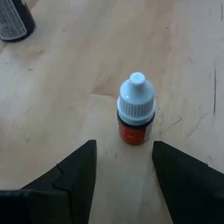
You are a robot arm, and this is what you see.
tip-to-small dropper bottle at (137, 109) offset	Right by 0.2 centimeters / up by 2.8 centimeters / back by 1.7 centimeters
